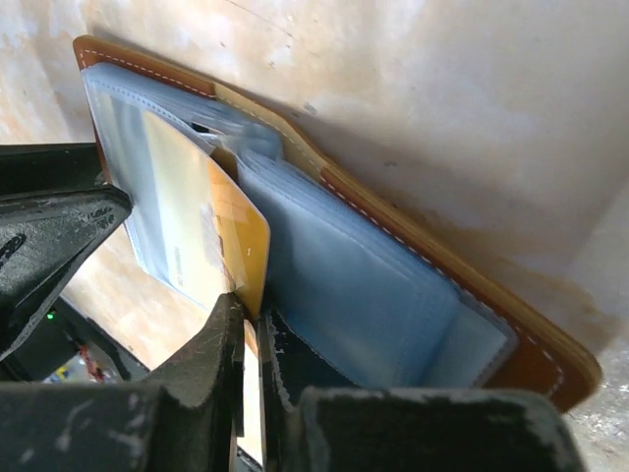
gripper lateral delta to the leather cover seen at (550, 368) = right: 0.06 m
